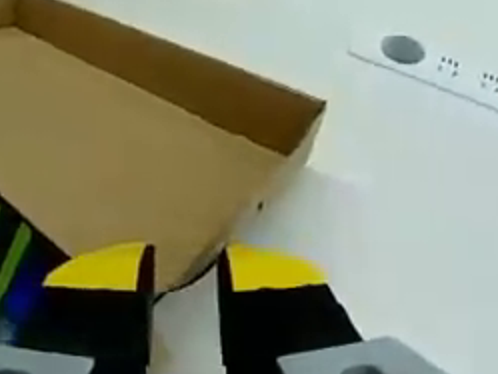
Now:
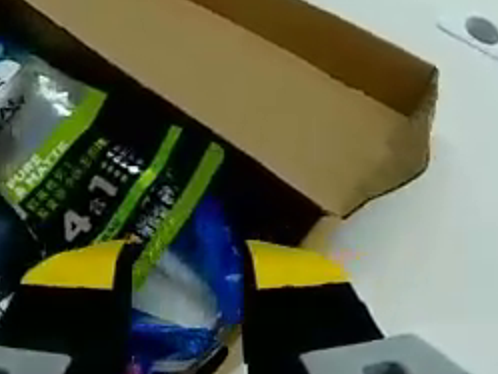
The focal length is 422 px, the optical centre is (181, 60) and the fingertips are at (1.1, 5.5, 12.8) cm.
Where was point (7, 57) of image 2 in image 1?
out of view
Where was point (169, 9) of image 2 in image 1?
[52, 65]
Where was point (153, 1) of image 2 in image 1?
[38, 58]
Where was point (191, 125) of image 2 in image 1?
[5, 206]
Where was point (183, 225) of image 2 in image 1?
out of view
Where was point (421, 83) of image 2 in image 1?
[304, 120]
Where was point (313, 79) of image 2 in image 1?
[183, 131]
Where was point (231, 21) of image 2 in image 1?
[111, 73]
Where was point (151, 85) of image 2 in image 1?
out of view
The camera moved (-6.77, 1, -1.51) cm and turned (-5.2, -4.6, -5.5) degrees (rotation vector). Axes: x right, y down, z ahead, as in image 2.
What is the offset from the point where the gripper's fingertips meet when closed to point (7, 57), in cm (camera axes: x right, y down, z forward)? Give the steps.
In image 1: out of view, so can't triangulate
Depth by eye ≈ 30.4 cm
Right of the camera ≈ -13.3 cm
Down from the camera ≈ -0.3 cm
Offset = (right, down, depth) - fingertips = (-13.3, -0.3, 30.4) - (1.1, 5.5, 12.8) = (-14.4, -5.8, 17.6) cm
Is that point where the fingertips would close? no
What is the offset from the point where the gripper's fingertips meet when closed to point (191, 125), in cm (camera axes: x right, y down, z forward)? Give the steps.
In image 1: (5, 206)
Lens distortion: too large to triangulate
Depth by eye ≈ 18.1 cm
Right of the camera = (x - centre x) * depth / focal length = (191 - 181) * 18.1 / 422 = 0.4 cm
Down from the camera = (y - centre y) * depth / focal length = (125 - 60) * 18.1 / 422 = 2.8 cm
Offset = (right, down, depth) - fingertips = (0.4, 2.8, 18.1) - (1.1, 5.5, 12.8) = (-0.7, -2.7, 5.3) cm
Is that point where the fingertips would close? no
